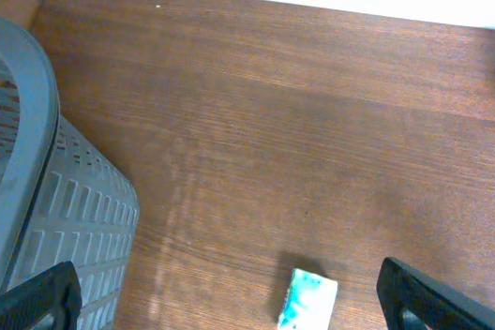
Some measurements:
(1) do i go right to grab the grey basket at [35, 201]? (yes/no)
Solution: No
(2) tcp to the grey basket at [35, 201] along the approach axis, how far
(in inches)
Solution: That'd be 2.3 inches.
